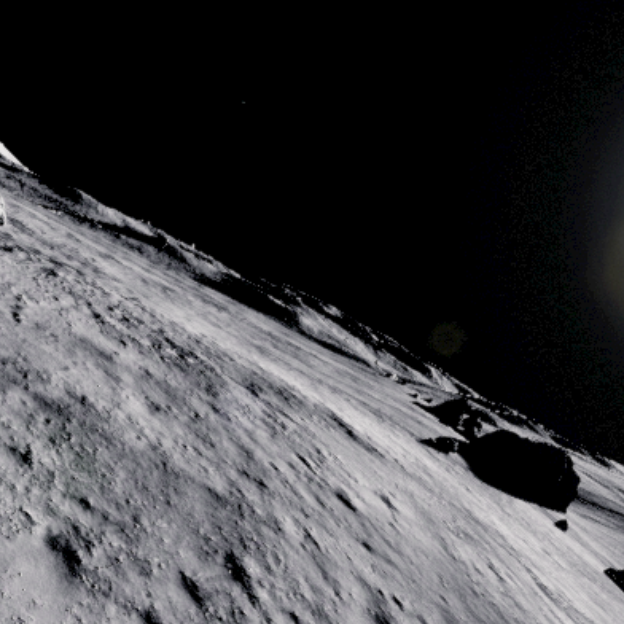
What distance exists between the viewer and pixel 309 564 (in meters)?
10.6

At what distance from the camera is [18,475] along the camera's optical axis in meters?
8.45

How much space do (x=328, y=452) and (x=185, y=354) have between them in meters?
7.99

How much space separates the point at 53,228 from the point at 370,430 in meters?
57.0

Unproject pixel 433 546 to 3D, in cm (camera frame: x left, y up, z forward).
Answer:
(-411, -797, 1602)

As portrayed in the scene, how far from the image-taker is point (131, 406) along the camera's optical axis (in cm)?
1357

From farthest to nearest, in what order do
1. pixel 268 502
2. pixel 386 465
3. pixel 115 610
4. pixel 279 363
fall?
1. pixel 279 363
2. pixel 386 465
3. pixel 268 502
4. pixel 115 610

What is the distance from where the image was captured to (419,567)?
13.7 metres

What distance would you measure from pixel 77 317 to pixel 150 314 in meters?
9.94

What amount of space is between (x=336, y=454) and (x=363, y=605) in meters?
9.76

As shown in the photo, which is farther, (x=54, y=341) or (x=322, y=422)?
(x=322, y=422)

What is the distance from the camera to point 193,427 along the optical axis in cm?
1454

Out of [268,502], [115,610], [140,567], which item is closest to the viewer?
[115,610]

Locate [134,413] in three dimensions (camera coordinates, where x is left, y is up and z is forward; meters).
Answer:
(4.47, -2.69, 13.25)

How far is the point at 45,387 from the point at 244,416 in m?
7.65

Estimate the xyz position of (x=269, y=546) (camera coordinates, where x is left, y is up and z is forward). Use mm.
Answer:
(867, -4979, 10295)

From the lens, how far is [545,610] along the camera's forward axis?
667 inches

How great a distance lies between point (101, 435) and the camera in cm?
1103

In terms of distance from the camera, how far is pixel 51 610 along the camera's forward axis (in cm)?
635

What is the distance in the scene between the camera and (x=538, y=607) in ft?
54.9

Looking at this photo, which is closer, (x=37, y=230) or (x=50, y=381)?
(x=50, y=381)

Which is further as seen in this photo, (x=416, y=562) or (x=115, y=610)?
(x=416, y=562)

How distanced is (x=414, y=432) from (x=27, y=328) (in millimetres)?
36580
